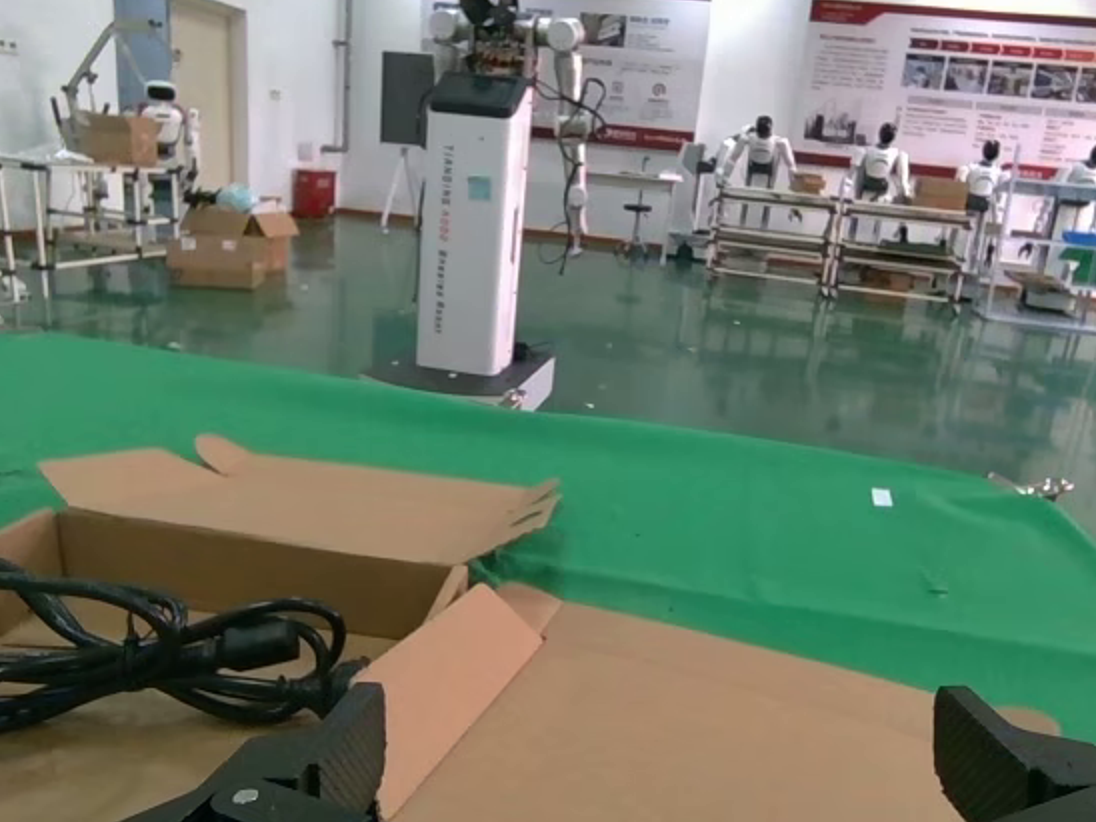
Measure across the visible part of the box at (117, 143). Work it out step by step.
Actual span ≈ 29.9 cm
Edges: (116, 165), (119, 115)
Span in pixels = √((119 - 116)² + (165 - 115)²) = 50 px
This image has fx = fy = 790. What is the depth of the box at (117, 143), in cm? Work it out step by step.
Distance = focal length × actual span / span in pixels = 790 × 29.9 / 50 = 472.4 cm
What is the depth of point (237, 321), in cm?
399.0
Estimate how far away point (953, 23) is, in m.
5.939
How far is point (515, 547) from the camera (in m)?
0.561
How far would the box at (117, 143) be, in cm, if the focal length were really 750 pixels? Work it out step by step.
Distance = focal length × actual span / span in pixels = 750 × 29.9 / 50 = 448.5 cm
